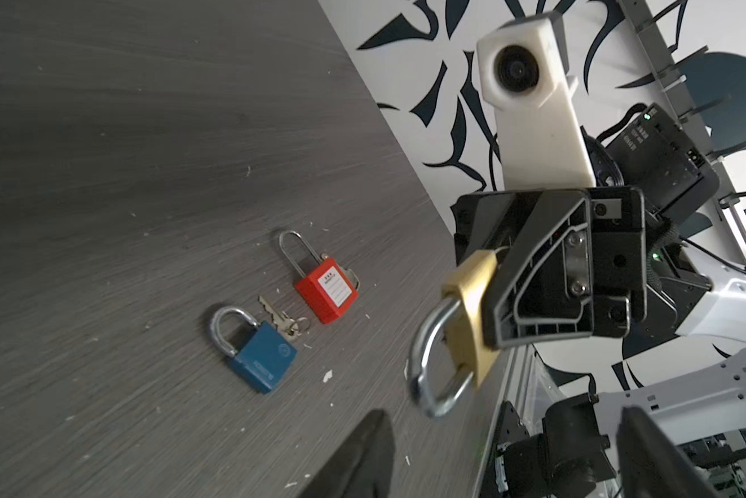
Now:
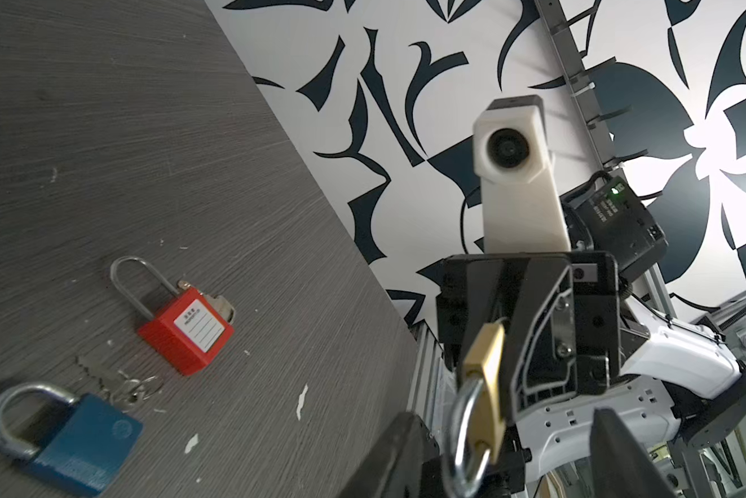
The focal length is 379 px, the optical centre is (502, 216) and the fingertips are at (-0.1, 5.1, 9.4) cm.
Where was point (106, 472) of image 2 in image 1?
[274, 377]
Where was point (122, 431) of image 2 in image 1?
[284, 352]
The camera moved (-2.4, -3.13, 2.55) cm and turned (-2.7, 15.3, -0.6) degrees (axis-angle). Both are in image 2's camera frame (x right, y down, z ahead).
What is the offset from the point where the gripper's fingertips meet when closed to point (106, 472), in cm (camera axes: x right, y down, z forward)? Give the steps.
Match in image 1: (274, 377)
Lens distortion: small
With the camera's turn undone = (274, 377) rotated by (2.7, -15.3, 0.6) degrees = (111, 388)
Shift in y = 388 - 472 = -84 px
Pixels from centre = 388 - 216 = 172 px
Depth = (focal length * move down - pixels from centre * move ahead) / shift = (379 * (-3.13) - 172 * 2.55) / (-84) = (-1186.27 - 438.6) / (-84) = -1624.87 / (-84) = 19.3 cm
Right of the camera: about -20.2 cm
Down from the camera: about 12.2 cm
Offset = (right, down, depth) - fingertips = (-20.2, 12.2, 19.3) - (-0.1, 5.1, 9.4) = (-20.1, 7.1, 9.9) cm
Between the fingers? no
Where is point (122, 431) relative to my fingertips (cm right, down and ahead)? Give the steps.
Match in image 1: (284, 352)
Lens distortion: small
With the camera's turn undone = (284, 352) rotated by (2.7, -15.3, 0.6) degrees = (125, 357)
Shift in y = 357 - 431 = -74 px
Pixels from centre = 357 - 216 = 141 px
Depth = (focal length * move down - pixels from centre * move ahead) / shift = (379 * (-3.13) - 141 * 2.55) / (-74) = (-1186.27 - 359.55) / (-74) = -1545.82 / (-74) = 20.9 cm
Right of the camera: about -21.0 cm
Down from the camera: about 11.1 cm
Offset = (right, down, depth) - fingertips = (-21.0, 11.1, 20.9) - (-0.1, 5.1, 9.4) = (-20.9, 6.0, 11.5) cm
Between the fingers? no
